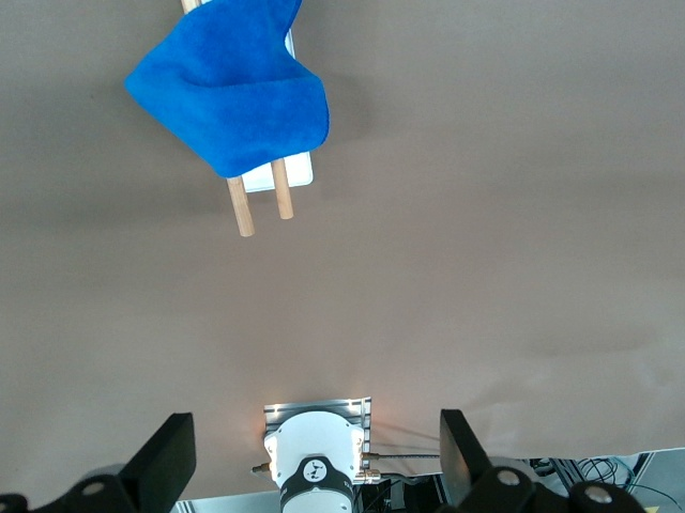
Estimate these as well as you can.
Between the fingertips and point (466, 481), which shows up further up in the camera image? The fingertips
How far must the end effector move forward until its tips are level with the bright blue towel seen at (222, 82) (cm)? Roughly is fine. About 20 cm
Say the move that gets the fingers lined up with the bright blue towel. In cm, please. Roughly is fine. 9 cm to the left, then 20 cm up
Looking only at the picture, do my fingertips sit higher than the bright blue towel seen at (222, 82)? No
